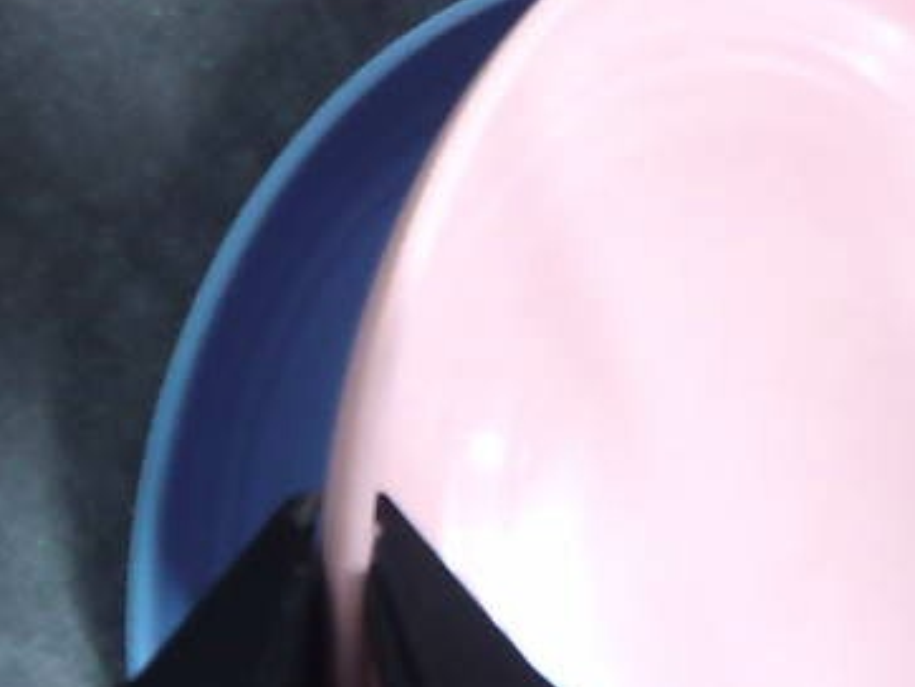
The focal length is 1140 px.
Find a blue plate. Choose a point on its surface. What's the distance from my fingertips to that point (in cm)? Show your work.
Where the fingertips would meet: pixel (349, 534), depth ≈ 12.3 cm
Blue plate: pixel (238, 440), depth ≈ 15.6 cm
Forward = object depth - fingertip depth = 15.6 - 12.3 = 3.3 cm
Right of the fingertips ≈ -1.5 cm
Down from the fingertips ≈ -0.5 cm
Distance = √(forward² + right² + down²) = √(3.3² + (-1.5)² + (-0.5)²) = 3.7 cm
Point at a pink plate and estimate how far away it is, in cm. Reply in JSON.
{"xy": [739, 377], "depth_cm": 19.3}
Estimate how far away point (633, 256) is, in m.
0.182
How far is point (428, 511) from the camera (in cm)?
15.3
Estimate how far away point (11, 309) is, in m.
0.174
